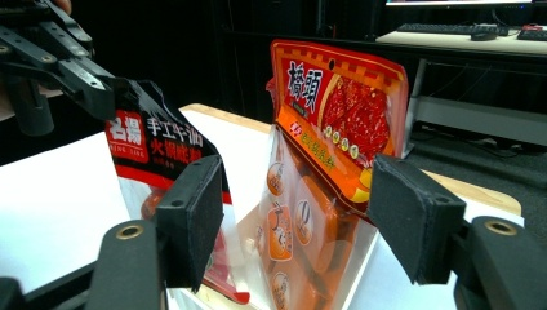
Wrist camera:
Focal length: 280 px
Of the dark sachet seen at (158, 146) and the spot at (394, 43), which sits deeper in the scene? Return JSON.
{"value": "spot at (394, 43)"}
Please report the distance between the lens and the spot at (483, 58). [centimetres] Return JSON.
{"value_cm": 92.5}
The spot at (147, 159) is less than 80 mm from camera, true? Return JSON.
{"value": false}
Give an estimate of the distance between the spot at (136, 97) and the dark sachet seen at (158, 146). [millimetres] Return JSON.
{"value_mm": 30}
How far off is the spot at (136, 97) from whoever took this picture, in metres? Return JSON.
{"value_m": 0.159}
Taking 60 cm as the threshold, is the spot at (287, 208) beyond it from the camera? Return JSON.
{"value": false}
